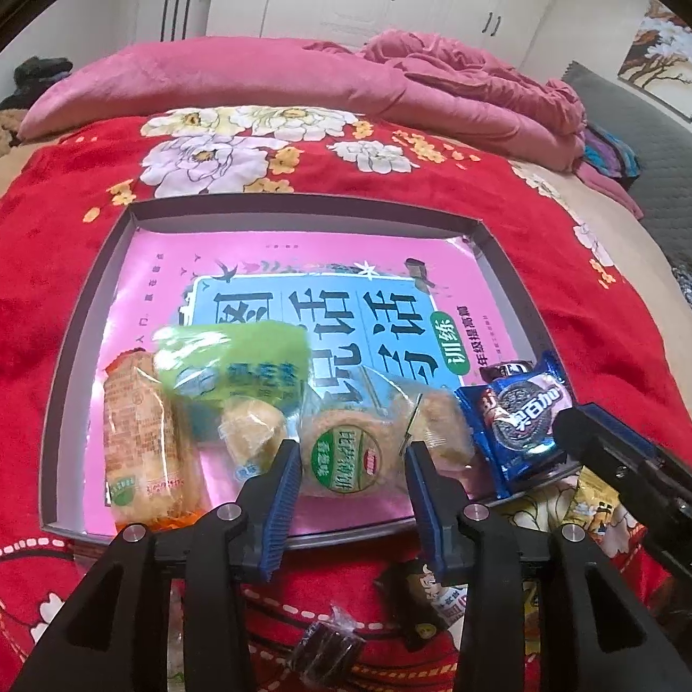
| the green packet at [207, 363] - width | 3.4cm |
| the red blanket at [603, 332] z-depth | 26.5cm |
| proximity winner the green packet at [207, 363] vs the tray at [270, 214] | The green packet |
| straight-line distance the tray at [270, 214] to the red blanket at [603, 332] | 33.2cm |
